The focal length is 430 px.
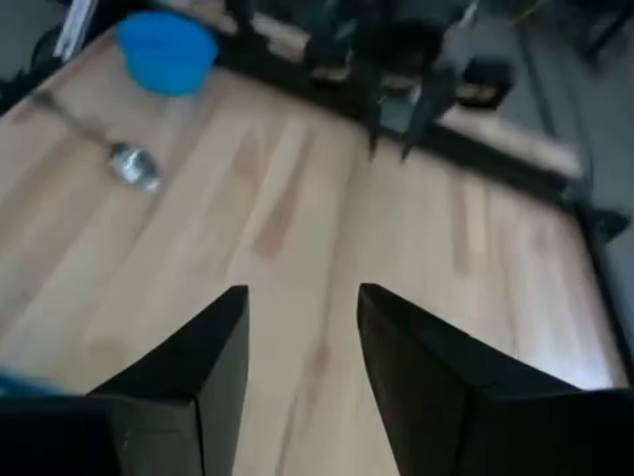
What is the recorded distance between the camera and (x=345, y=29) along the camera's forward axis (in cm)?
39.6

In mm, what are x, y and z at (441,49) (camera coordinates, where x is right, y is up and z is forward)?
(108, 164, 386)

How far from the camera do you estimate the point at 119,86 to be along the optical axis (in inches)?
19.53

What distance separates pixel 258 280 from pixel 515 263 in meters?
0.34

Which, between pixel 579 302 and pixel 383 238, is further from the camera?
pixel 579 302

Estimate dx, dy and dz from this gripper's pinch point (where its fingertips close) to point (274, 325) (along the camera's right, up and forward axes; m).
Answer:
(-0.038, -0.060, 0.274)

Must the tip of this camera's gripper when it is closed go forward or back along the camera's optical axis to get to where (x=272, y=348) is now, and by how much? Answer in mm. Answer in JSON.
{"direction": "forward", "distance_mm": 262}

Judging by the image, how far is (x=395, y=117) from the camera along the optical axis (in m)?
0.62

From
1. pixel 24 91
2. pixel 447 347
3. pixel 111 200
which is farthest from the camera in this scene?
pixel 24 91

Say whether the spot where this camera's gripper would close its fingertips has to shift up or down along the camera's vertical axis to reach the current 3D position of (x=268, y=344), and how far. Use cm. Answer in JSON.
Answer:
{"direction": "down", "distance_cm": 7.4}

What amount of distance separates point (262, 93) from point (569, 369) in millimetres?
495

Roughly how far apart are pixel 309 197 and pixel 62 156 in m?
0.26

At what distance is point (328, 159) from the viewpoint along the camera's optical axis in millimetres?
553

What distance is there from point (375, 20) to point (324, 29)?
1.98 inches

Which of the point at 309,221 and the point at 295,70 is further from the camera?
the point at 295,70

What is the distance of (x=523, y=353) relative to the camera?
47.4 centimetres

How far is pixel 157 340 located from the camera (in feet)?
1.11

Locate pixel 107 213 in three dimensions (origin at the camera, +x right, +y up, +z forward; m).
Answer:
(-0.197, 0.023, 0.386)

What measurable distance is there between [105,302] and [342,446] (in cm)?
22.4

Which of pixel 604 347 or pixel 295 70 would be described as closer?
pixel 604 347

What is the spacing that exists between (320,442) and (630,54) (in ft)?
18.28

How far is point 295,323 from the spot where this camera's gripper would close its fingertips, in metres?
0.29

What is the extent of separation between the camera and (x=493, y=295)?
0.51 metres

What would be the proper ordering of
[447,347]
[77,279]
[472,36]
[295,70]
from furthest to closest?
[472,36], [295,70], [77,279], [447,347]

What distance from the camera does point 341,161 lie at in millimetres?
560

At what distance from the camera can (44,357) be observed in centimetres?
29.7

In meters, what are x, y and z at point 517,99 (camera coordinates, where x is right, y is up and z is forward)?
(1.351, 0.940, 3.059)
